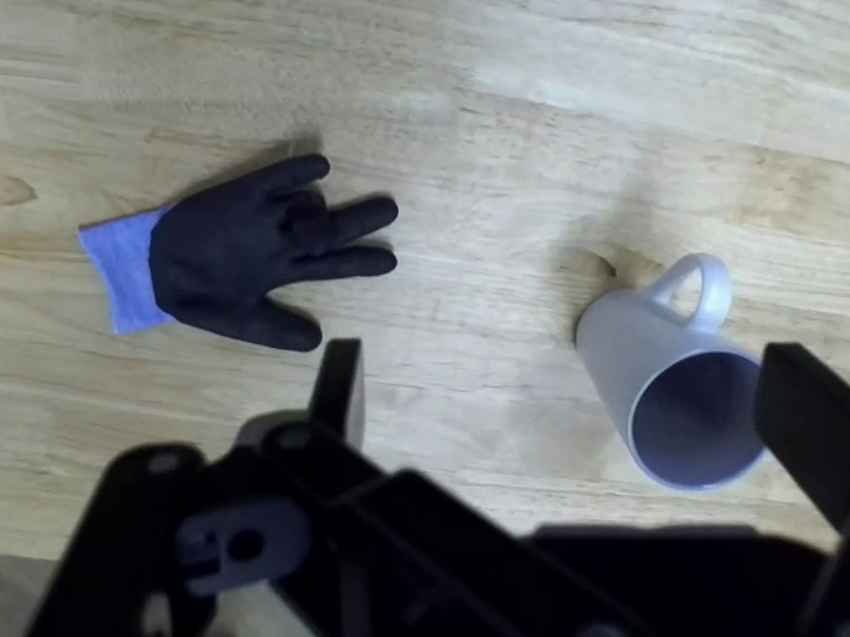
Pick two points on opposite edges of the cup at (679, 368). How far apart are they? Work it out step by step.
True span ≈ 12.4 cm
Opposite edges: (642, 289), (731, 480)
Span in the image = √((731 - 642)² + (480 - 289)²) = 211 px
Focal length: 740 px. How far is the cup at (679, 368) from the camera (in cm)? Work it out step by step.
Depth = focal length × true span / span in the image = 740 × 12.4 / 211 = 43.5 cm
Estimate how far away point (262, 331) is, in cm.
47.2
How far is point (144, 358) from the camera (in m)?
0.487
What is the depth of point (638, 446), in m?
0.412
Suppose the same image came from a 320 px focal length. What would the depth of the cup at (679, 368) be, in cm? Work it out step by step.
Depth = focal length × true span / span in the image = 320 × 12.4 / 211 = 18.8 cm
